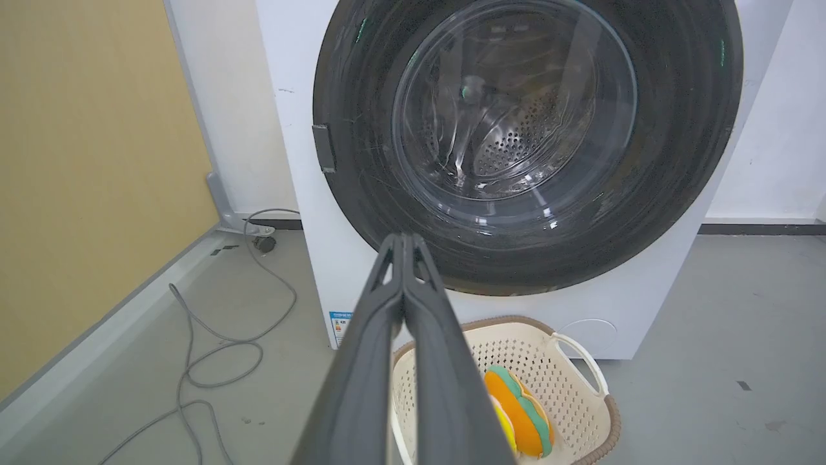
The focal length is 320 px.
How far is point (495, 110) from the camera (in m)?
0.445
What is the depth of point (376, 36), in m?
0.348
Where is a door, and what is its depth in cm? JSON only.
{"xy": [684, 130], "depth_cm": 35.2}
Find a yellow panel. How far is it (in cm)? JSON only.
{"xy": [84, 161], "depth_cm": 65.5}
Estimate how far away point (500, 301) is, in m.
0.559
